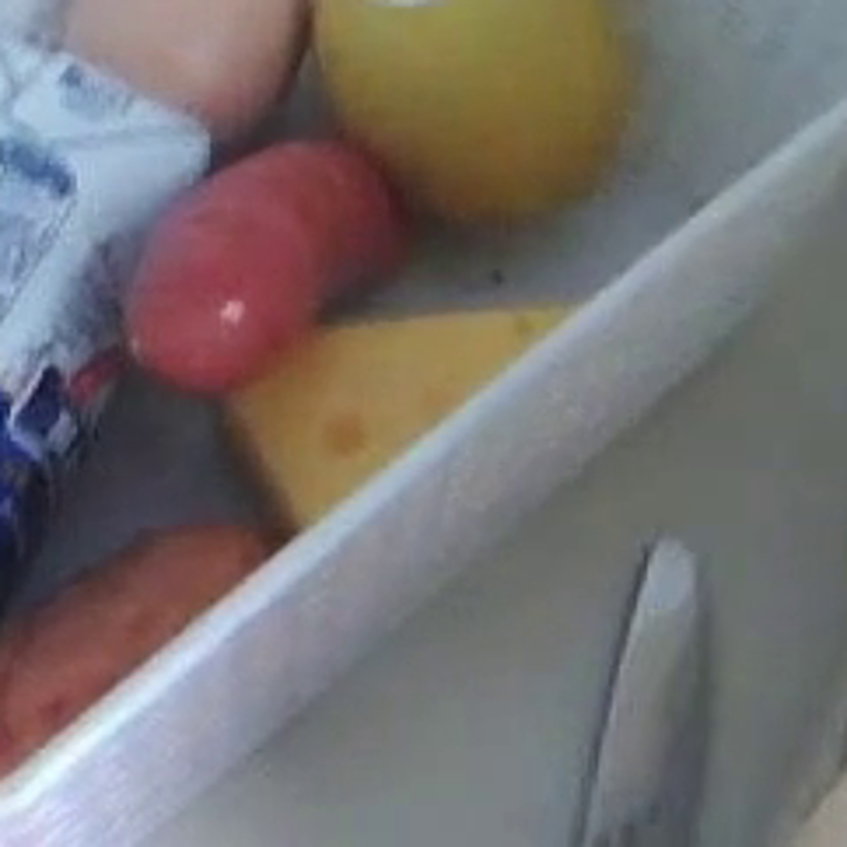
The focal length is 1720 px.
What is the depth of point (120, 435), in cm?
31.2
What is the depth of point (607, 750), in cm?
29.4
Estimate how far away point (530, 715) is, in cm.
29.6
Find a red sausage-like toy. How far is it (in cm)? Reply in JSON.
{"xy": [302, 222], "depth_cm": 27.0}
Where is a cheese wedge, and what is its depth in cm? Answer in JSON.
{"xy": [362, 386], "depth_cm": 27.9}
